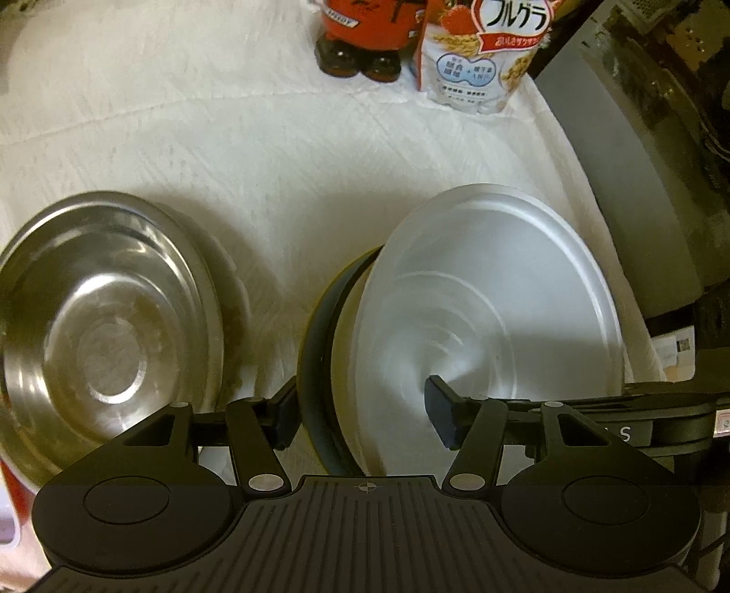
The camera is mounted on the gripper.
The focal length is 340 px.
<question>How far off is the spot at (618,286) from the steel bowl at (105,315) (cm)? Round it. Digits only.</question>
<answer>43</answer>
<question>How far off is the spot at (444,102) from the spot at (143,430) (cm)? Round it. Digits only.</question>
<answer>37</answer>
<question>How far off is the spot at (75,238) from the spot at (647,373) (cm)? Round it. Digits only.</question>
<answer>49</answer>
